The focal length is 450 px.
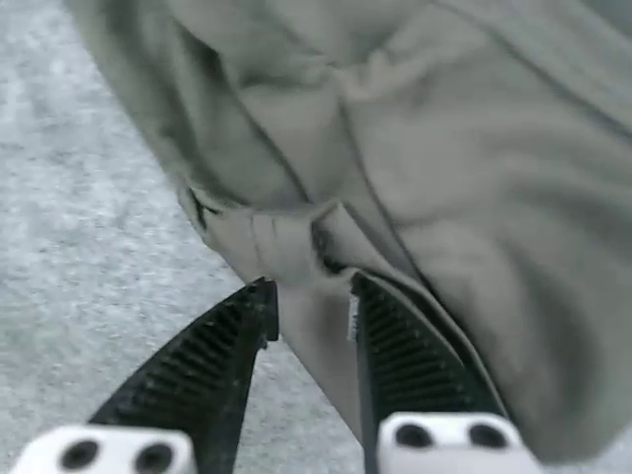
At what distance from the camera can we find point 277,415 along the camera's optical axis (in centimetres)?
20.6

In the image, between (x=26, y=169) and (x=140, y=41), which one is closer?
(x=140, y=41)

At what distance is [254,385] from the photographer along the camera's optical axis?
0.653 feet

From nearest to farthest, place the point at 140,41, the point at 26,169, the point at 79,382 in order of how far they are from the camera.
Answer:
1. the point at 140,41
2. the point at 26,169
3. the point at 79,382

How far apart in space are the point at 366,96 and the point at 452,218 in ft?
0.159

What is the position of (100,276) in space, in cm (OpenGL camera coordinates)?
(-8.1, -1.7, -17.3)

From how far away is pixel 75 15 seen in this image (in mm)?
130

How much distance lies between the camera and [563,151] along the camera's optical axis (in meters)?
0.136

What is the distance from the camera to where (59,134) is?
0.485 feet

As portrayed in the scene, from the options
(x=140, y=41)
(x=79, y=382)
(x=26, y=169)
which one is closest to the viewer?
(x=140, y=41)

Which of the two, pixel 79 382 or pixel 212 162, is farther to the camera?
pixel 79 382

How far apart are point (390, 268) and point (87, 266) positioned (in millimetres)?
114

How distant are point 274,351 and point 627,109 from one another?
0.150 meters

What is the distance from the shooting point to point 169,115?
0.451ft

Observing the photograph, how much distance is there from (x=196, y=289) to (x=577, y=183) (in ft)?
0.447

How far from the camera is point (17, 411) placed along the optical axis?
0.701ft

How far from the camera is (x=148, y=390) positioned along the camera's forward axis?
88 mm

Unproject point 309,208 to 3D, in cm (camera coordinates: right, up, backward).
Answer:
(0.0, 0.7, -14.8)

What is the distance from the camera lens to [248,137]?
143 mm

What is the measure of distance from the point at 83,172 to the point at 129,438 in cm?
10.7

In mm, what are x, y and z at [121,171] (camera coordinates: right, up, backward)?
(-64, 20, -152)

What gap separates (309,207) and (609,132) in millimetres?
93
